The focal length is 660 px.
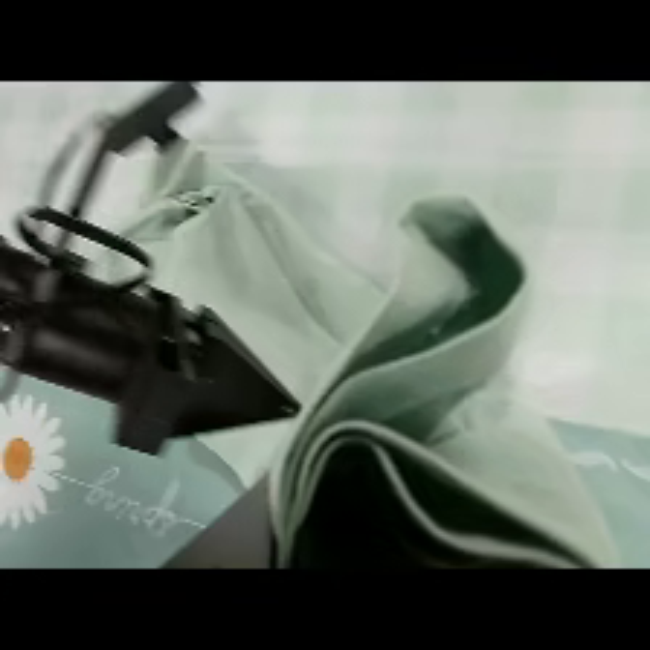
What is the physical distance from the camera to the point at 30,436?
626 mm

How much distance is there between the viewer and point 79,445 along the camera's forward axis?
23.30 inches

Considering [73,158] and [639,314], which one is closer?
[639,314]

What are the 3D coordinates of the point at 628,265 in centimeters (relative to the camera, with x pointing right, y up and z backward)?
(21.0, 5.8, -40.5)

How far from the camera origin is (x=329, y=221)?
50.5 centimetres

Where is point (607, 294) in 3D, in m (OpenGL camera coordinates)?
(0.199, 0.041, -0.408)

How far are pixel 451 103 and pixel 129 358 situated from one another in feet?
1.008

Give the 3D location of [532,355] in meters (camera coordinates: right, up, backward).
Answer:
(0.159, 0.004, -0.423)

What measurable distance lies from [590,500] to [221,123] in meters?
0.406

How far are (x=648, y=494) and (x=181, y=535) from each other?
0.332 m

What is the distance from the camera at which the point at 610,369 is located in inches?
15.76

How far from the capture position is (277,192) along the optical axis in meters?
0.530

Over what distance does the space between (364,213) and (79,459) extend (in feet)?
1.065

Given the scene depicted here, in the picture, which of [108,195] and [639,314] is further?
[108,195]

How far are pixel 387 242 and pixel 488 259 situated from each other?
74 mm

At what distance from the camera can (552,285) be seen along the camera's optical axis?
1.388 ft

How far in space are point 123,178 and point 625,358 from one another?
0.445 metres

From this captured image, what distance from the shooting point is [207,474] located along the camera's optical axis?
1.719 feet

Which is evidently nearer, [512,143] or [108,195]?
[512,143]

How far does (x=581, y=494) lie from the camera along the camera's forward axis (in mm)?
396

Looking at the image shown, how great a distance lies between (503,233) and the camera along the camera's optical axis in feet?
1.452
